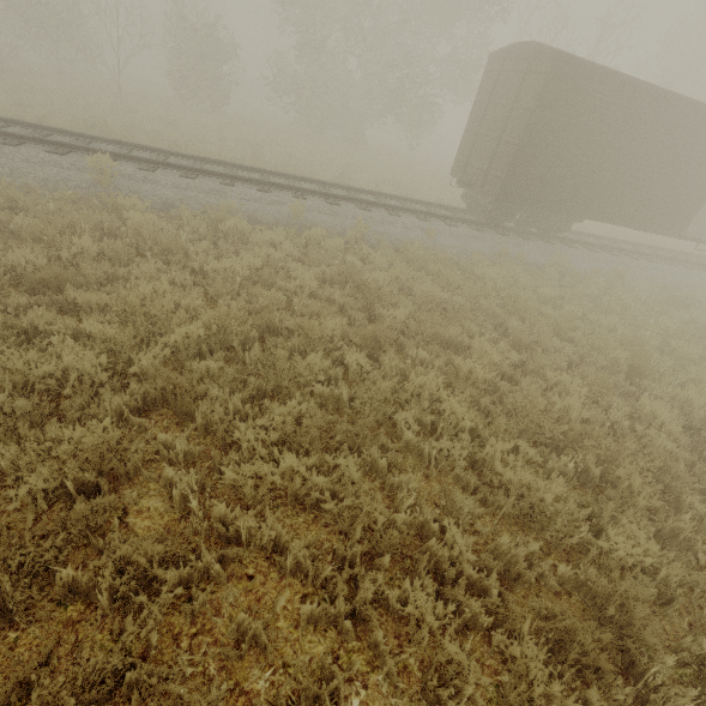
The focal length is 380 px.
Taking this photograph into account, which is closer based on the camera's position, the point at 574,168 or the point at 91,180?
the point at 91,180

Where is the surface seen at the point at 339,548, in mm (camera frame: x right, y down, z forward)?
(-114, 1703, 3366)

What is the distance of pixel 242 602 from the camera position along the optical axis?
10.2ft

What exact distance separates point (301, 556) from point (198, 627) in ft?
2.86

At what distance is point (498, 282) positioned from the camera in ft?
31.5

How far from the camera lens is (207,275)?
293 inches

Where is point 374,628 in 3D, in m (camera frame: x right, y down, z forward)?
(0.17, 2.11, 2.96)

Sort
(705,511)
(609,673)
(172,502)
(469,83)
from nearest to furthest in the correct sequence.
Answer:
(609,673)
(172,502)
(705,511)
(469,83)

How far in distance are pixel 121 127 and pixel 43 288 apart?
41.9 ft

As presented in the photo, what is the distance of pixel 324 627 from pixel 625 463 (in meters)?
3.98

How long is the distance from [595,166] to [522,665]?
13263 mm

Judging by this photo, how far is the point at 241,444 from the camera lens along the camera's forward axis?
3934 millimetres

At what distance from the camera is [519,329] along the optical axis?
24.1ft

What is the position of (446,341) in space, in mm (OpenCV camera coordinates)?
(1735, -225, 7099)

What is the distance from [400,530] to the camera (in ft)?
12.3

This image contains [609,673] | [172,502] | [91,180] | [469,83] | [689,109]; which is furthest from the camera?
[469,83]

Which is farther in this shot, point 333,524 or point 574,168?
point 574,168

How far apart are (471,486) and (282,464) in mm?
2229

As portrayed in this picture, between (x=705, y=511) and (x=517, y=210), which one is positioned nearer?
(x=705, y=511)

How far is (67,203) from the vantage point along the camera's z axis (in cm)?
834

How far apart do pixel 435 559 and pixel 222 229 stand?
7584 mm

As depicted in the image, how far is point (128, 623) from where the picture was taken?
8.72 ft
